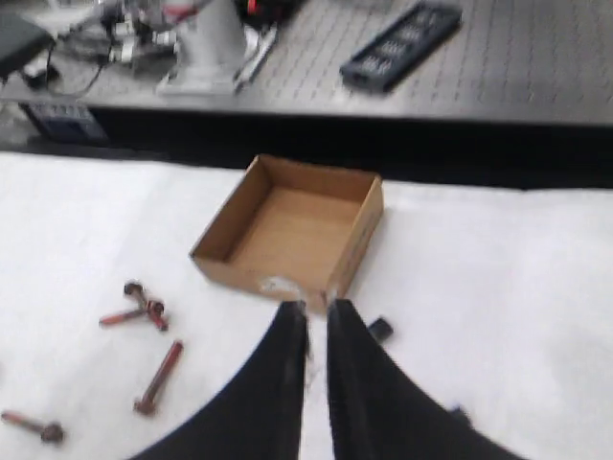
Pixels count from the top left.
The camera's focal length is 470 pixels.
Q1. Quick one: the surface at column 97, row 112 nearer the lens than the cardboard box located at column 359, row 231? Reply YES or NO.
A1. NO.

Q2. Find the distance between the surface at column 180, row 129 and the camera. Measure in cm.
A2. 65.8 cm.

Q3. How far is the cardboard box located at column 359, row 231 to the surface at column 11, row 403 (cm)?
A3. 36.8 cm.

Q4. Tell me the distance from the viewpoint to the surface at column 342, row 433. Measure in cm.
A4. 8.5 cm.

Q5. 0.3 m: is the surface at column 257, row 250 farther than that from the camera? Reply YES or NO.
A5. YES.

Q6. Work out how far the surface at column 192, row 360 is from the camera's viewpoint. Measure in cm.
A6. 43.4 cm.

